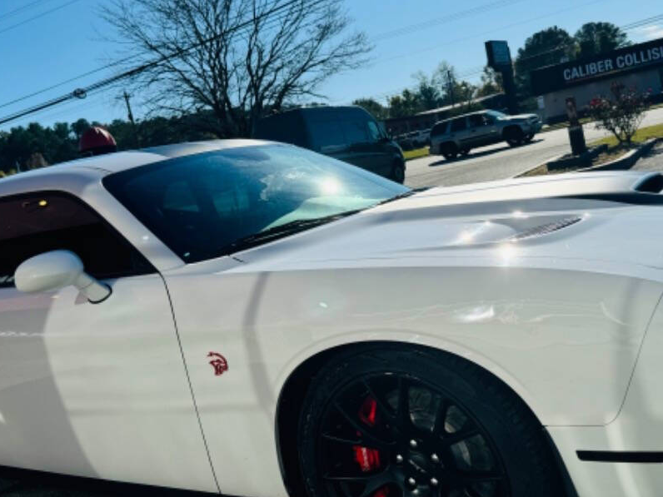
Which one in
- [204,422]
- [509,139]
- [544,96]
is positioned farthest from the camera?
[544,96]

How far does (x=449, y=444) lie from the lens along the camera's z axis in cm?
205

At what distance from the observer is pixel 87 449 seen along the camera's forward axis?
2.77 metres

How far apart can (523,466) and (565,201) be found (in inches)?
42.2

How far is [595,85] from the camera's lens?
56.0m

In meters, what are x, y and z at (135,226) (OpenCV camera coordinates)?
(-0.70, -0.08, 2.69)

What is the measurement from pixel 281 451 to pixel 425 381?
1.91ft

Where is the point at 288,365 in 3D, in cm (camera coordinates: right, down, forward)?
(-13, 34, 220)

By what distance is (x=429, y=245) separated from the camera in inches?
88.2

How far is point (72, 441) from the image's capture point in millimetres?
2801

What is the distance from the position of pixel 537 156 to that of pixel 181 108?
55.2 ft

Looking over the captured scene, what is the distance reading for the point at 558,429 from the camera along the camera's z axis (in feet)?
6.06

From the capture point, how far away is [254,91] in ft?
106

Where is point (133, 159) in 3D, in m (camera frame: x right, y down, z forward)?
(-0.85, -0.38, 3.21)

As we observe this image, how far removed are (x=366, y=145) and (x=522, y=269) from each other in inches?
551

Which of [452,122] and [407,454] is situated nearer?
[407,454]

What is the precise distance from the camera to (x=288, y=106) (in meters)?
32.9

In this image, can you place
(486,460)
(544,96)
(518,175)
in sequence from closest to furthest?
(486,460), (518,175), (544,96)

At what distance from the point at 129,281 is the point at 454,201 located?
124 centimetres

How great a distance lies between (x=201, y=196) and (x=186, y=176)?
0.15m

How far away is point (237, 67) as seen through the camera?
105 feet

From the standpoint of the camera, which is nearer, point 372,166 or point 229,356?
point 229,356

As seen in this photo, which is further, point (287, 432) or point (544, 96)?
point (544, 96)
